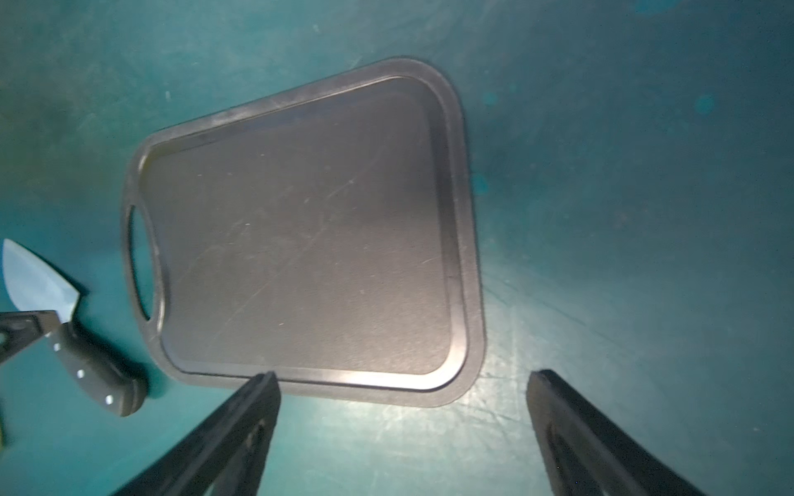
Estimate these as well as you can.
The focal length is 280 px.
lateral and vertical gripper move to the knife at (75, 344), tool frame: Left by 32 cm, down by 12 cm.
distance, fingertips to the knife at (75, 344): 37 cm.
